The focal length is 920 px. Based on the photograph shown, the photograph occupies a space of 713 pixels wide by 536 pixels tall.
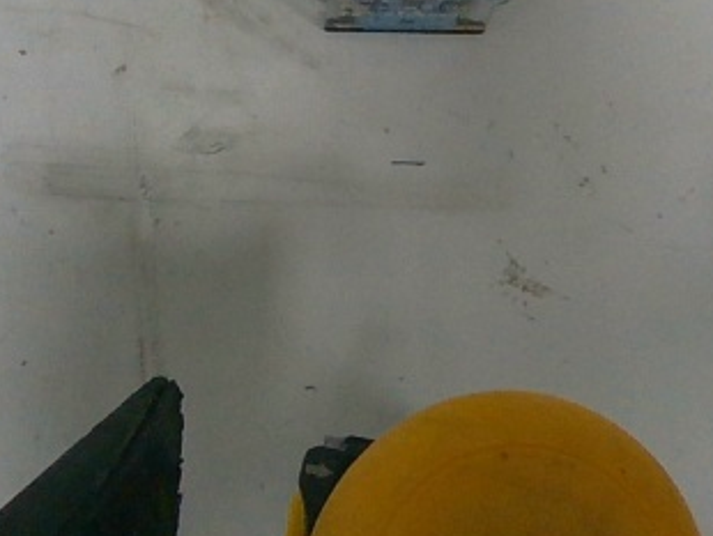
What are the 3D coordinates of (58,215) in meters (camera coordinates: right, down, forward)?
(-0.050, -0.009, 0.162)

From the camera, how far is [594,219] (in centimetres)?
17.0

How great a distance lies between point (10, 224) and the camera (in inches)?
6.34

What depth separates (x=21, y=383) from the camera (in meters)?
0.155

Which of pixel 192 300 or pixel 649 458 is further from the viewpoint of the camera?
pixel 192 300

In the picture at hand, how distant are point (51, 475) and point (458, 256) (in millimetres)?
94

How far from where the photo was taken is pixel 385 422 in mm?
158

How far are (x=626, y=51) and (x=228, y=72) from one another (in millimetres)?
79

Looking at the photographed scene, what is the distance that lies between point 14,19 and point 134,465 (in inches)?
4.33

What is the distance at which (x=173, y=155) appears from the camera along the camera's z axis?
6.54 inches

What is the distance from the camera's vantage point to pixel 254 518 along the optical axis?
0.502 feet

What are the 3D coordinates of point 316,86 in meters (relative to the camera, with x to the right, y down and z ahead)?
(-0.007, -0.034, 0.172)

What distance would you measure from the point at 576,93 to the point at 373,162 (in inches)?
1.71

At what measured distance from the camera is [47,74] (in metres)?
0.168

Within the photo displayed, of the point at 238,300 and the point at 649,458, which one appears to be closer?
the point at 649,458

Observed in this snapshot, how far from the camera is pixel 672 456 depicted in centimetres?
16.1

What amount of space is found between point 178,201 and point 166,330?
0.023 metres

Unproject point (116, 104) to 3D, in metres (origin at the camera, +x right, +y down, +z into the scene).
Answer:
(-0.043, -0.030, 0.168)

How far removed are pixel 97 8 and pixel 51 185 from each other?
0.035 meters

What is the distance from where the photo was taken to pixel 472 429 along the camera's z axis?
84 millimetres

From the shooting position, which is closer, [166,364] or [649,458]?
[649,458]
